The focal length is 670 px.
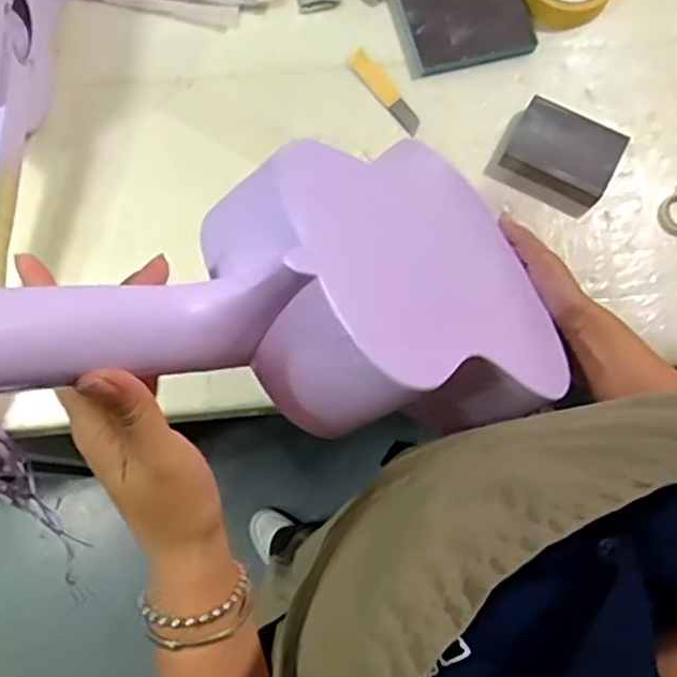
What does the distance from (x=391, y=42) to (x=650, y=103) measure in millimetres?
252

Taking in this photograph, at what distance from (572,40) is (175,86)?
0.385 meters

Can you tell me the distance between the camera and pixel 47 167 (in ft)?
2.075

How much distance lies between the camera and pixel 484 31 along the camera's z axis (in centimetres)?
64.6

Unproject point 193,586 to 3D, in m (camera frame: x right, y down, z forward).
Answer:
(-0.064, 0.110, 0.296)

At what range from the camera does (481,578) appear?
240mm

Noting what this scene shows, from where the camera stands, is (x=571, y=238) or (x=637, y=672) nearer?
(x=637, y=672)

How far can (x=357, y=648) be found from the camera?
0.826 ft

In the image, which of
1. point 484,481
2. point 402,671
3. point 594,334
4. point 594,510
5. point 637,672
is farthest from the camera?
point 594,334

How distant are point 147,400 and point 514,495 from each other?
15.4 centimetres

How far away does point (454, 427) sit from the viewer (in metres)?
0.445

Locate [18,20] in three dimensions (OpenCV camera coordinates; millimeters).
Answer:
(-277, -275, 568)

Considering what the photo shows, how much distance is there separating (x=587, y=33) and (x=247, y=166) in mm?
351

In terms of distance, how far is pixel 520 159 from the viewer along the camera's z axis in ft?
2.017

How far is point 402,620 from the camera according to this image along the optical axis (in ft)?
0.804

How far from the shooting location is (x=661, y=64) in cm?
64.9

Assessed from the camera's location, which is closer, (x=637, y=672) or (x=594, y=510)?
(x=637, y=672)

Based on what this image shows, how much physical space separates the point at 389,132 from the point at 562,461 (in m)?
0.439

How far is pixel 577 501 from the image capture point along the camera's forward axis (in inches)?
10.17

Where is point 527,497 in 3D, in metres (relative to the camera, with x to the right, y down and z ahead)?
(0.074, 0.063, 0.271)

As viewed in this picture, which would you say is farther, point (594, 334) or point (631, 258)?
point (631, 258)

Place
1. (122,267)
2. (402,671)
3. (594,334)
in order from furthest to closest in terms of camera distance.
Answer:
(122,267), (594,334), (402,671)
